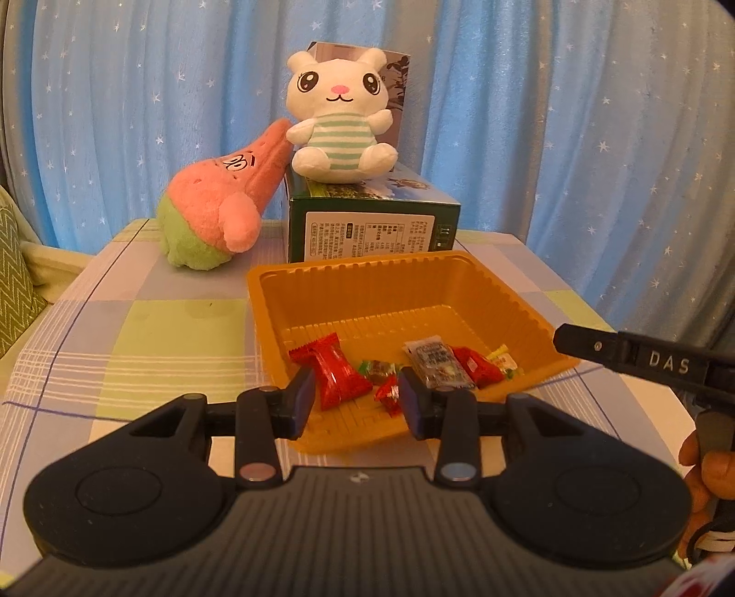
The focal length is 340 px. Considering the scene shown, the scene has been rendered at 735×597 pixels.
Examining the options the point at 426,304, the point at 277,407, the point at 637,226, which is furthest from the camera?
the point at 637,226

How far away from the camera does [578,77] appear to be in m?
0.531

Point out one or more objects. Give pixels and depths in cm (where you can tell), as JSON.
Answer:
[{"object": "white bunny plush", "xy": [340, 115], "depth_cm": 35.1}, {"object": "clear printed packet", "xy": [434, 362]}, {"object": "small green candy", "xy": [377, 369], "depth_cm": 30.8}, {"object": "orange plastic tray", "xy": [367, 280], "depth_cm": 38.3}, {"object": "red packet", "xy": [337, 372], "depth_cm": 28.4}, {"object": "green box", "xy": [367, 225], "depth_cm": 38.7}]

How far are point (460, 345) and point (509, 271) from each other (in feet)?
0.794

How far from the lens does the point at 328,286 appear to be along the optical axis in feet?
1.206

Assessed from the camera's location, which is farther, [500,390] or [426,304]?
[426,304]

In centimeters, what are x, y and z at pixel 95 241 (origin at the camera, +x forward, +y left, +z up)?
(88.2, 86.6, 16.0)

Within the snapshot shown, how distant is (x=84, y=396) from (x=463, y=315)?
437mm

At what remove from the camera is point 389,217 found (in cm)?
38.8

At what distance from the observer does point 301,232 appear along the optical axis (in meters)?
0.373

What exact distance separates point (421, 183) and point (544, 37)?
1.406 ft

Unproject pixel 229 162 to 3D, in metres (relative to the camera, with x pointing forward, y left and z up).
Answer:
(0.445, 0.185, 0.183)

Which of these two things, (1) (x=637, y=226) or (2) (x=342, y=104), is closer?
(2) (x=342, y=104)

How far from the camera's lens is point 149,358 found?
299 mm

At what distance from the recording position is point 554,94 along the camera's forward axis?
1.861 ft

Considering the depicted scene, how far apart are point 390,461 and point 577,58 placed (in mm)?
829

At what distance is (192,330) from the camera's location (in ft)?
1.128

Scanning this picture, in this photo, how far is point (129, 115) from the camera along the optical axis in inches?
25.40
